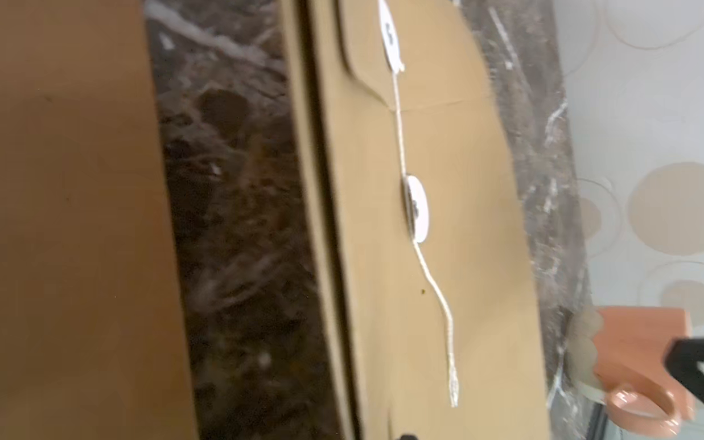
**Question:** How far from the camera would you say pixel (x=275, y=54) is in inches?
**Answer:** 5.2

**Question:** Find the distance between pixel (x=626, y=103) and pixel (x=665, y=103). Use inches.
**Answer:** 1.5

**Question:** am i right that pixel (x=690, y=239) is further from camera than pixel (x=238, y=132)
(yes/no)
**Answer:** Yes

